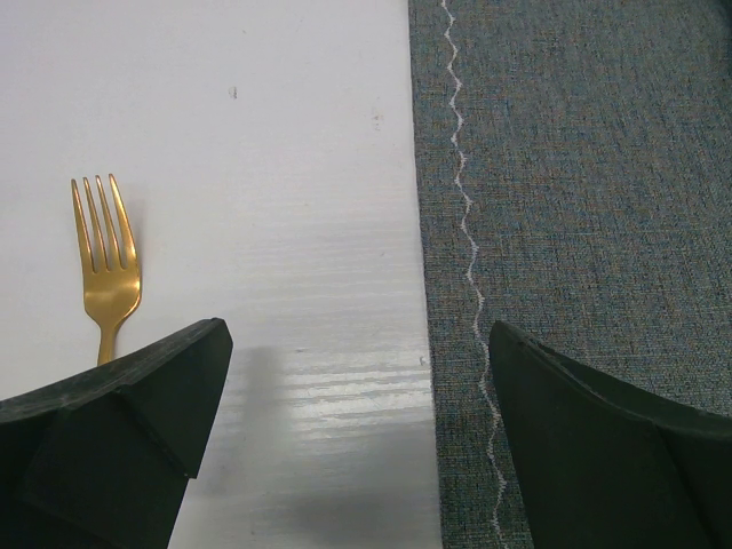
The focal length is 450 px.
I'd like the distance from the camera to the cloth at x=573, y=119. Use cm. About 21.8 cm from the camera.
How far do the arm's fingertips sit from the gold fork, in cm? Around 12.0 cm, I'd say.
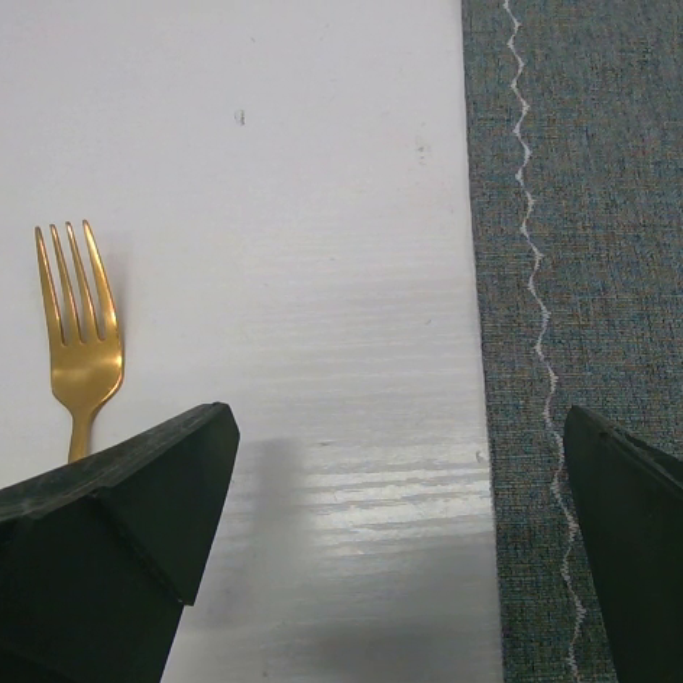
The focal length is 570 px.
I'd like the distance from the camera to the gold fork. Use cm. About 19.6 cm from the camera.
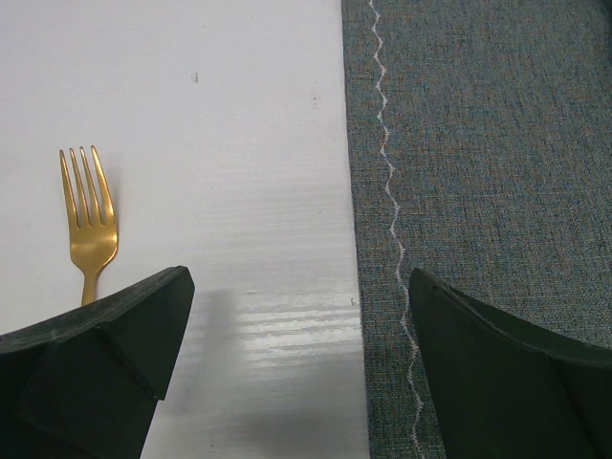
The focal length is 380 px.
I'd like the distance from the camera to the gold fork. Use cm. About 19.5 cm from the camera.
